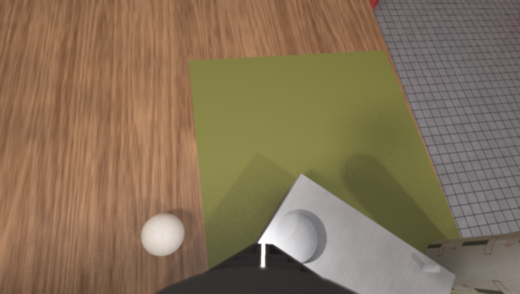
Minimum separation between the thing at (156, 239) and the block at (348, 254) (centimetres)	5.9
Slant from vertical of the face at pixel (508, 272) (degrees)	0
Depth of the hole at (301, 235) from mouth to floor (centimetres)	2.7
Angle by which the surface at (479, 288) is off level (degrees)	90
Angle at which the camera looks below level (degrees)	67
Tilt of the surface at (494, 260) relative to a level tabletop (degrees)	90
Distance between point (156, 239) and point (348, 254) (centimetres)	17.4
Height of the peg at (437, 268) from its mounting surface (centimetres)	1.5
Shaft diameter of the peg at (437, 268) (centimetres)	0.6
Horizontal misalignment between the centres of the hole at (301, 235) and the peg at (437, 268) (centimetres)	11.9
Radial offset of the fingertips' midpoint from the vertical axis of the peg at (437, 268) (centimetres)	17.0
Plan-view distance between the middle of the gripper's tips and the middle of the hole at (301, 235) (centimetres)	5.6
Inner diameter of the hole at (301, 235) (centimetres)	4.8
